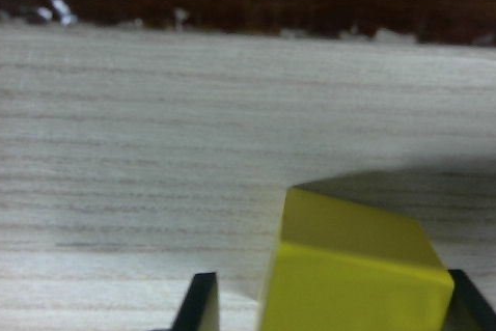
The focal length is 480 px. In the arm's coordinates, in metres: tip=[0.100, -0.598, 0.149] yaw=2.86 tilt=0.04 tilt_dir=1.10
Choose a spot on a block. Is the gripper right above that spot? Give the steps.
Block: at (354, 287)
Spot straight below the gripper: (326, 291)
Gap right in the image ≈ 0.006 m
Gap up in the image ≈ 0.016 m
Image right, in the arm's axes = (cos(yaw), sin(yaw)) = (cos(2.86), sin(2.86)) = (-0.961, 0.278)
Image up, in the arm's axes = (-sin(yaw), cos(yaw)) = (-0.278, -0.961)
Move = gap right × image right + gap up × image up = 0.006 × (-0.961, 0.278) + 0.016 × (-0.278, -0.961) = (-0.010, -0.014) m
Goal = tip + move = (0.100, -0.598) + (-0.010, -0.014) = (0.090, -0.612) m
Length of the move = √((-0.010)² + (-0.014)²) = 0.017 m
Lined up (within 0.02 m)? 0.017 < 0.02, so yes
